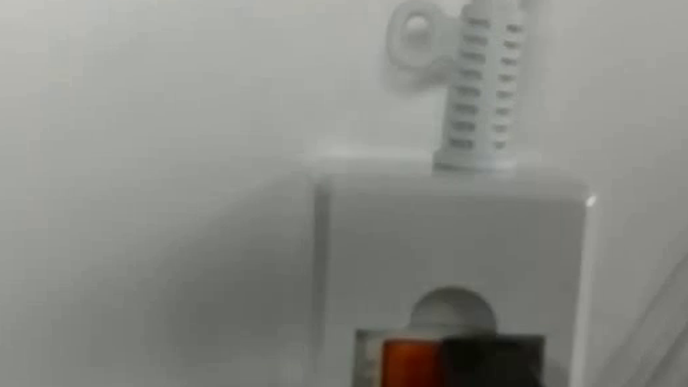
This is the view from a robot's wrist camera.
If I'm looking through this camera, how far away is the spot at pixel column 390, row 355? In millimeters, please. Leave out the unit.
174
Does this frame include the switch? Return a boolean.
True
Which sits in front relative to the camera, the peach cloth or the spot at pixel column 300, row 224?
Not in this picture
